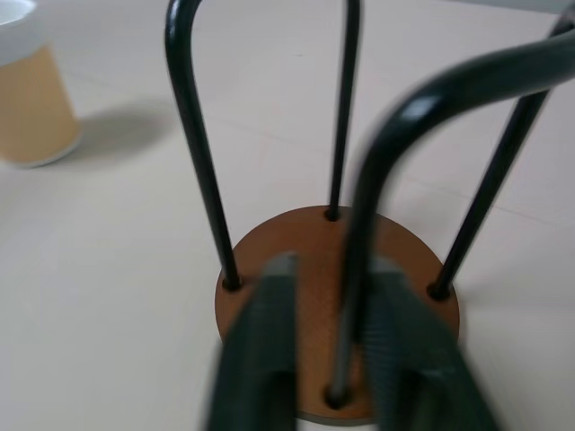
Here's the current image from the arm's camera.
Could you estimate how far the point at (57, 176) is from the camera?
23.4 cm
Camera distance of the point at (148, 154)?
24.8 cm
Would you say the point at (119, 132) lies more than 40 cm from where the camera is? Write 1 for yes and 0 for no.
0
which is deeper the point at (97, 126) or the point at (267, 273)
the point at (97, 126)
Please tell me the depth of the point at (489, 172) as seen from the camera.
10.2 cm
